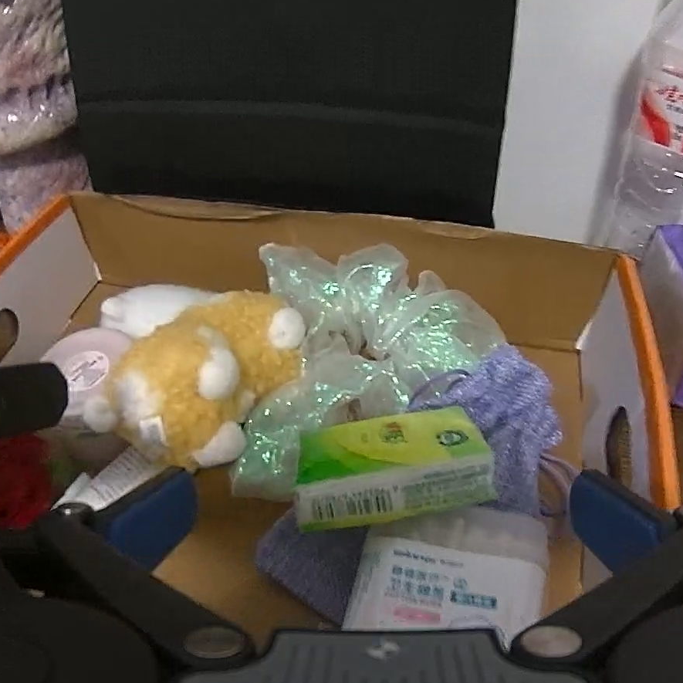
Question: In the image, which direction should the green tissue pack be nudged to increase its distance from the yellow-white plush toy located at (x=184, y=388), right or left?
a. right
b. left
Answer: a

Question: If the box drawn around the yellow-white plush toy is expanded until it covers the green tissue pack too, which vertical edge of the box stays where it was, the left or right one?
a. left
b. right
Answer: a

